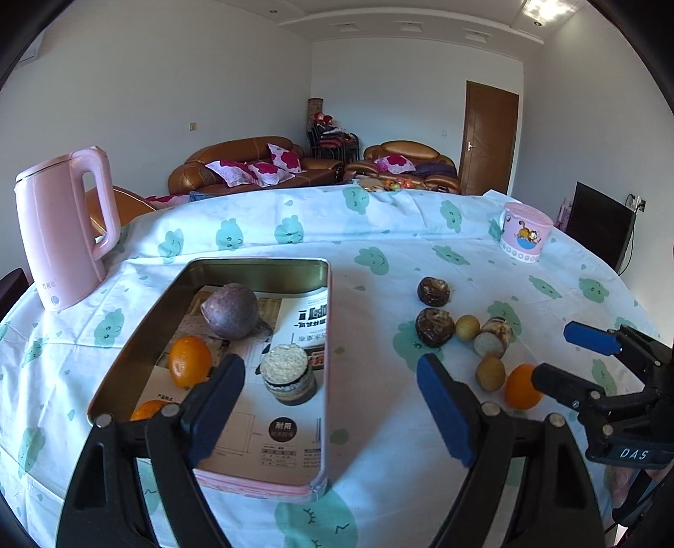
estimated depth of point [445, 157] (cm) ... 310.4
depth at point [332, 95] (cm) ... 347.2
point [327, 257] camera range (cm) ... 34.3
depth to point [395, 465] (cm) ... 12.9
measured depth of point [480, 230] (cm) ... 42.6
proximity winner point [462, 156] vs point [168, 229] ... point [168, 229]
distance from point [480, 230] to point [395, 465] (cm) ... 44.6
